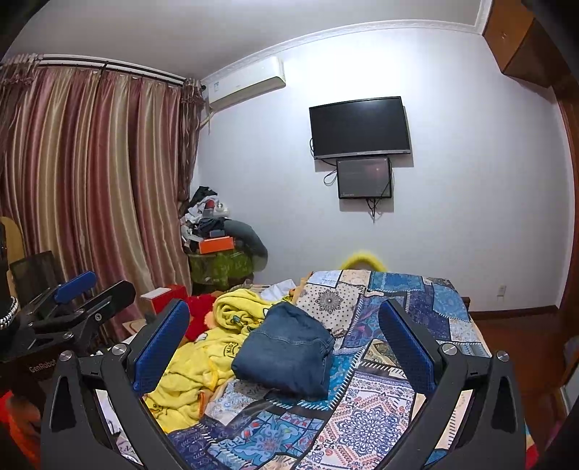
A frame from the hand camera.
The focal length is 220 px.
Q1. is the point at (224, 140) further away than 9ft from cam
A: No
B: Yes
A1. A

Q2. depth from camera for the point at (431, 327)
A: 9.5ft
B: 2.0ft
C: 4.4ft
D: 20.6ft
A2. B

Q3. Depth estimate for the point at (286, 144), please.
A: 12.6ft
B: 5.8ft
A3. B

Q4. From the point at (160, 394), how far is the point at (228, 381)?
A: 0.7ft
B: 1.3ft
A4. A

Q5. For the log: distance between the point at (104, 265) and the point at (224, 140)?
A: 8.6ft
B: 5.3ft
A5. B

Q6. Work out how far the point at (198, 102) is from the camera's viewpoint.
A: 3.1ft
B: 6.5ft
C: 0.7ft
D: 1.5ft
A6. B

Q7. Determine whether the point at (104, 265) is located at a distance greater than 2ft from the camera.
A: No
B: Yes
A7. B

Q8. Please verify whether the lens is less than 1ft from the point at (228, 381).
A: Yes
B: No
A8. B

